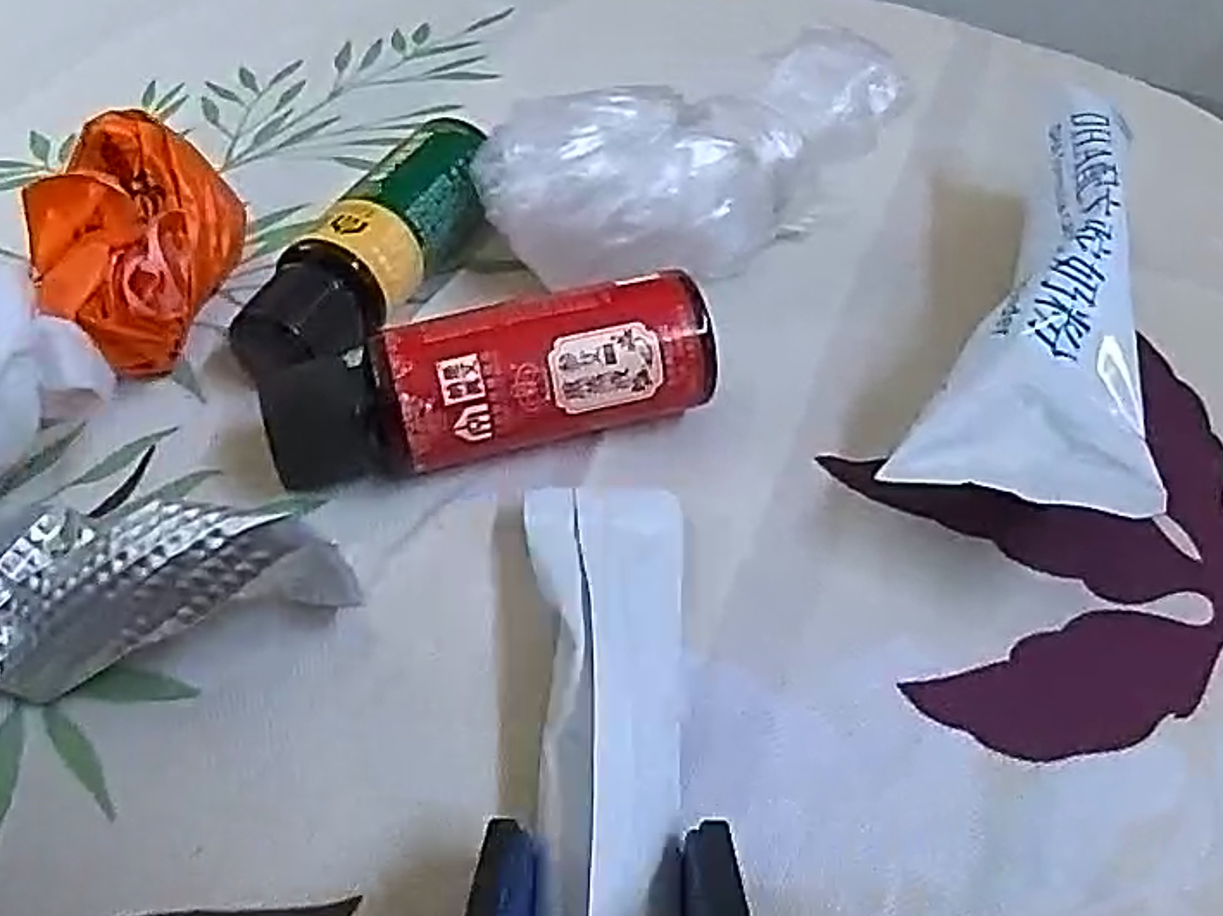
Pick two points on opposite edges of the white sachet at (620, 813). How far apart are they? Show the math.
Actual size ≈ 1.8 cm
Endpoints: (534, 814), (684, 813)
Apparent size = √((684 − 534)² + (814 − 813)²) = 150 px
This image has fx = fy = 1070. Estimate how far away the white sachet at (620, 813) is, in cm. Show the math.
Distance from the camera = focal length × actual size / apparent size = 1070 × 1.8 / 150 = 12.8 cm
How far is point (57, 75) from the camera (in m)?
0.279
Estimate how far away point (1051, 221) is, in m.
0.186
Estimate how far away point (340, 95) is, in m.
0.258
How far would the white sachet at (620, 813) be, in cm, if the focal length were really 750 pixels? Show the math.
Distance from the camera = focal length × actual size / apparent size = 750 × 1.8 / 150 = 9.0 cm
